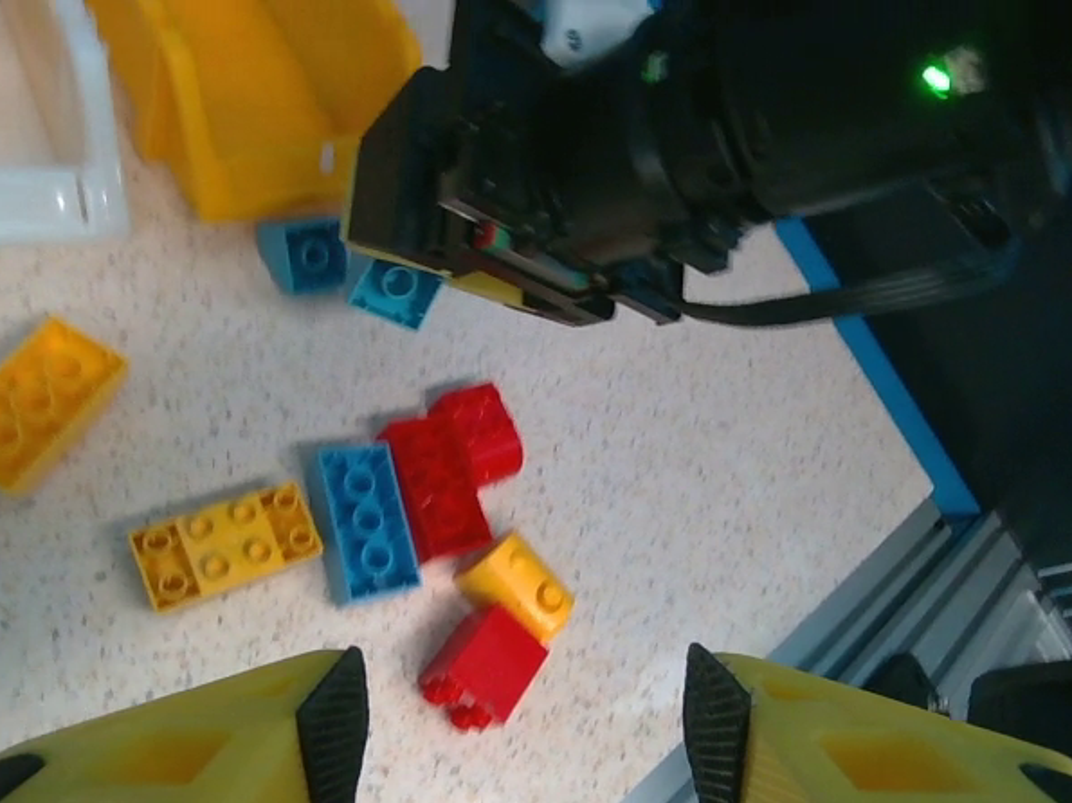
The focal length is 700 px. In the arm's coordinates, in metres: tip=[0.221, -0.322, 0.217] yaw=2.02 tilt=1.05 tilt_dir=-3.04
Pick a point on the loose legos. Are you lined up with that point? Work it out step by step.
Loose legos: pixel (427, 523)
Where the gripper would land if it went straight down: (233, 753)
Gap right in the image: about 0.060 m
Gap up in the image: about 0.094 m
Image right, in the arm's axes = (cos(yaw), sin(yaw)) = (cos(2.02), sin(2.02)) = (-0.434, 0.901)
Image up, in the arm's axes = (-sin(yaw), cos(yaw)) = (-0.901, -0.434)
Move = gap right * image right + gap up * image up = 0.060 * (-0.434, 0.901) + 0.094 * (-0.901, -0.434) = (-0.111, 0.013) m
New position = tip + move = (0.221, -0.322) + (-0.111, 0.013) = (0.110, -0.309) m
Length of the move = sqrt((-0.111)^2 + 0.013^2) = 0.112 m
Lined up (within 0.02 m)? 0.112 >= 0.02, so no
